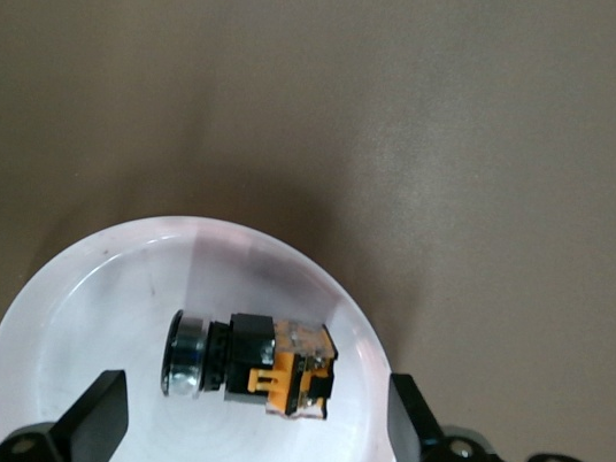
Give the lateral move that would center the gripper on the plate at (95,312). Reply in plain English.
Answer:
Laterally, the plate lies away from the gripper tips by 8.0cm to the left.
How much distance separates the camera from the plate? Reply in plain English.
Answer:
The distance between the lens and the plate is 20.7cm.
